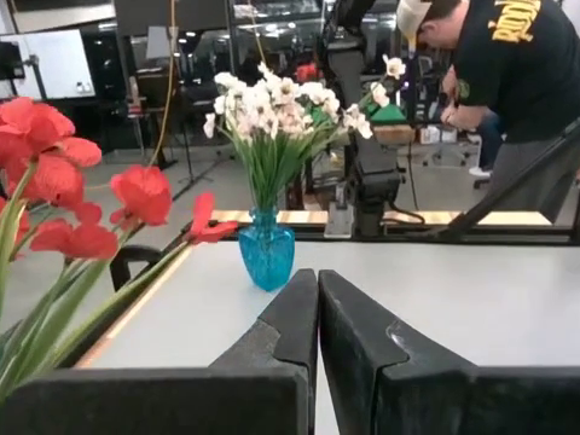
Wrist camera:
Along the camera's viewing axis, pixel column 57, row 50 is 459.2 centimeters out.
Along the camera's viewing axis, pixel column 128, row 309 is 57.6 centimeters out.
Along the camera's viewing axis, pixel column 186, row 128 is 472.2 centimeters out.
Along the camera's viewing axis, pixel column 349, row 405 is 7.4 centimeters out.
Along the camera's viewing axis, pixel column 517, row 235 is 72.1 centimeters out.
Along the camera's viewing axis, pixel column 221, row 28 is 439.3 centimeters out.
